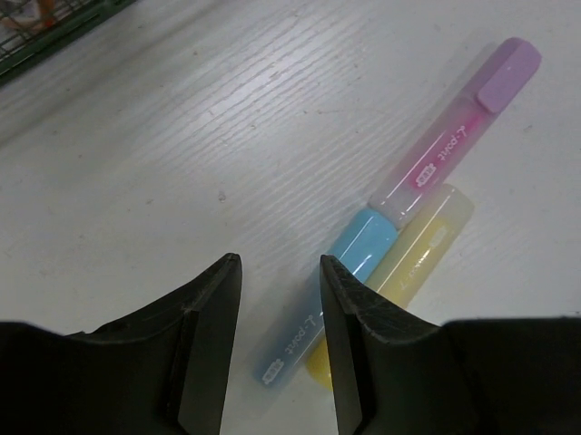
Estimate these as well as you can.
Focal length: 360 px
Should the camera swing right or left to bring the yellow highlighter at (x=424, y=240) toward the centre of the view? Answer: right
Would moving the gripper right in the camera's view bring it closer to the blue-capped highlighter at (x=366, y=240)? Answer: yes
